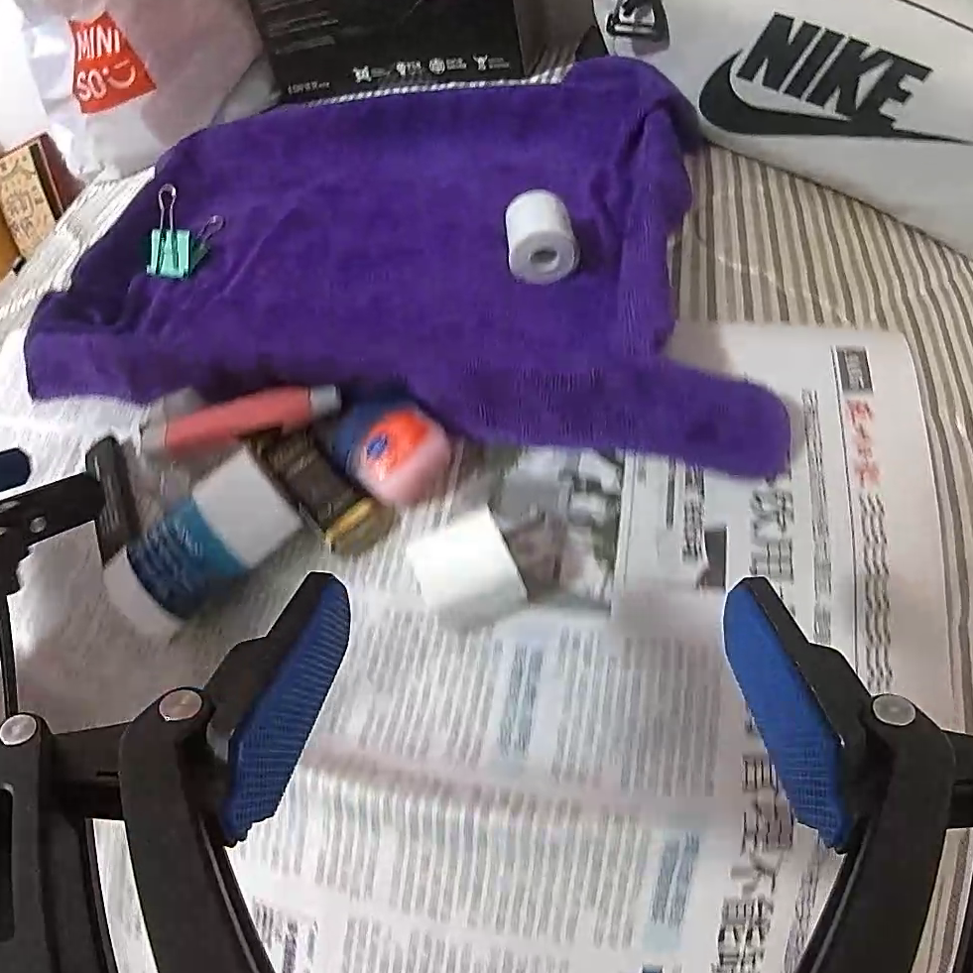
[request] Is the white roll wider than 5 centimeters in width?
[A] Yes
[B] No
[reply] B
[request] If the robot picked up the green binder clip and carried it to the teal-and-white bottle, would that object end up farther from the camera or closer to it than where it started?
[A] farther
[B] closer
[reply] B
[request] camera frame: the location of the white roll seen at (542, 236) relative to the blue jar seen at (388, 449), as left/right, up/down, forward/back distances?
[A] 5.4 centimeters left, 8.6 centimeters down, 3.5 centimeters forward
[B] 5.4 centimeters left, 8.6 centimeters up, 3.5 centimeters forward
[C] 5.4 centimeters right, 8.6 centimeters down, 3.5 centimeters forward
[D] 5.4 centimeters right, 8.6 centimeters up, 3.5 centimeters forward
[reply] D
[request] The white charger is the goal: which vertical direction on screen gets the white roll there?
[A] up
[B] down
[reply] B
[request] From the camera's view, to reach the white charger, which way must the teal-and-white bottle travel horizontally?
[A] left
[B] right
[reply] B
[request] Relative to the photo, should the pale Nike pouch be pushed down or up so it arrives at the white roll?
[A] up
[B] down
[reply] B
